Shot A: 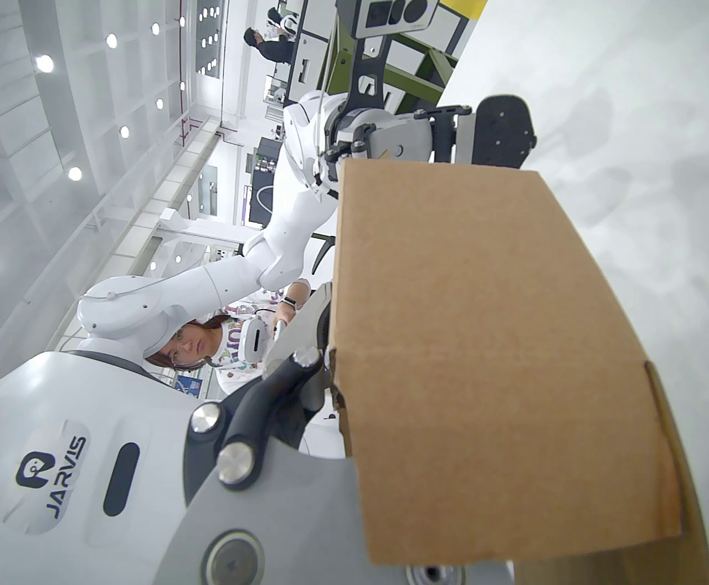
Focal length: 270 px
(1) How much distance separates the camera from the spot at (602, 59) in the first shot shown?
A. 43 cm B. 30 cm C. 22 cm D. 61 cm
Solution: C
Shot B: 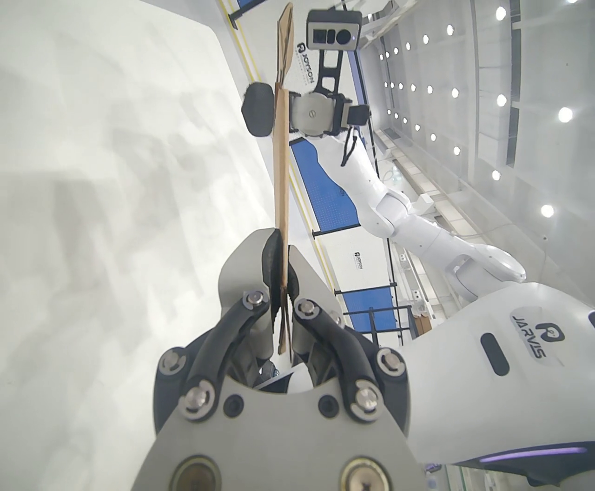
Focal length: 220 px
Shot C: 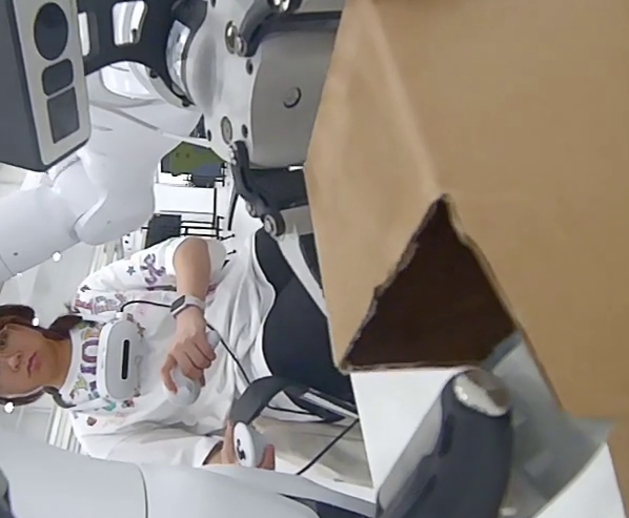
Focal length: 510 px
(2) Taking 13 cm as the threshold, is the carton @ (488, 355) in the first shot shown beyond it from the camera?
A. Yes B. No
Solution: B
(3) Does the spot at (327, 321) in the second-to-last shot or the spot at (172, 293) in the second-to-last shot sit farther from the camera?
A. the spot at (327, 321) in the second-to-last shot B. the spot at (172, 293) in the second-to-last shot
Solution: B
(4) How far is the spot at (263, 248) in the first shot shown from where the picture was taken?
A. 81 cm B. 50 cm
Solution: B
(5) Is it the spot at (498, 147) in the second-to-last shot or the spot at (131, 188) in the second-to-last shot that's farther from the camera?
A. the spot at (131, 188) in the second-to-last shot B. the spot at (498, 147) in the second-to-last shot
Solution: B
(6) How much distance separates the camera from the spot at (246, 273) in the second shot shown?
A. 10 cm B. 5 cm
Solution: A
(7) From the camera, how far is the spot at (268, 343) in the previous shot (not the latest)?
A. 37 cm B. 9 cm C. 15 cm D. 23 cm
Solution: B
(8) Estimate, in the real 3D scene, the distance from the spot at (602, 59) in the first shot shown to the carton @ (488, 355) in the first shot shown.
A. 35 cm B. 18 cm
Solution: A
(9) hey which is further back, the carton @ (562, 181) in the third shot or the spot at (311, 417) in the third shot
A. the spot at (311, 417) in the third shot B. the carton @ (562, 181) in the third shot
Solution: A
